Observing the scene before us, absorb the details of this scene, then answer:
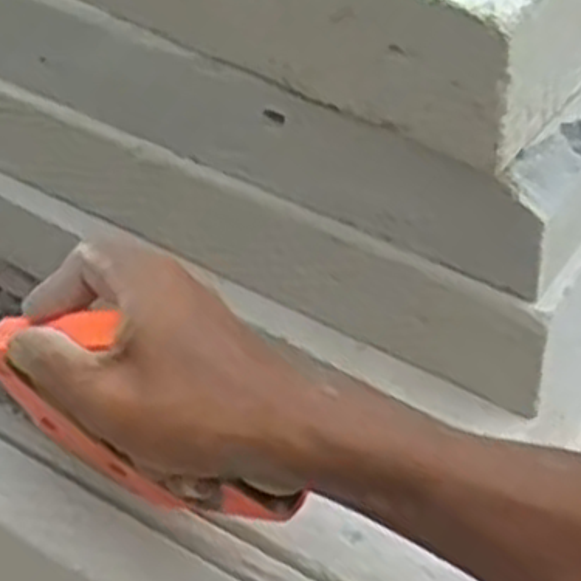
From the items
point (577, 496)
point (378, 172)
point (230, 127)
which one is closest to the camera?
point (577, 496)

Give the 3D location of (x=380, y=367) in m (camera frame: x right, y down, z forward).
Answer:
(0.062, 0.053, 0.747)

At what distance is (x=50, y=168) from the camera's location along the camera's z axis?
2.835 ft

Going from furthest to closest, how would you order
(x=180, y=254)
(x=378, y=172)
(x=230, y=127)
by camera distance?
(x=180, y=254) → (x=230, y=127) → (x=378, y=172)

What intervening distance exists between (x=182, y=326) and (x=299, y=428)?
7.1cm

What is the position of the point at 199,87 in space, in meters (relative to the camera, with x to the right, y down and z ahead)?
(-0.061, -0.134, 0.699)

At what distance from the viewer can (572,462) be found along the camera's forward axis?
0.398 meters

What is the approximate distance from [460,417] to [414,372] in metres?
0.044

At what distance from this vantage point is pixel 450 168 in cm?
59.2

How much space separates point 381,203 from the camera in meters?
0.660

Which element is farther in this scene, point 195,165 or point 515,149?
point 195,165

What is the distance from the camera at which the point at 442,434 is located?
0.409m

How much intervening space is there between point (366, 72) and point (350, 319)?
21.6 centimetres

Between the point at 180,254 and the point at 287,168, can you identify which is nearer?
the point at 287,168

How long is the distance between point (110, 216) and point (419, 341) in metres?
0.280

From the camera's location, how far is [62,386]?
17.74 inches

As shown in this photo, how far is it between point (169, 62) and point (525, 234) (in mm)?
263

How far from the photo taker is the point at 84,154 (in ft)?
2.707

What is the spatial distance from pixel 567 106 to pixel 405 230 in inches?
4.93

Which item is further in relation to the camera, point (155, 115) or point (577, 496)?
point (155, 115)

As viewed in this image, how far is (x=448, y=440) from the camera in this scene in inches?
15.92

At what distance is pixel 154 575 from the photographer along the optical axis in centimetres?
52.9

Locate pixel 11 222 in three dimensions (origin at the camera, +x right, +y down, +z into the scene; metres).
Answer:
(-0.243, -0.060, 0.925)
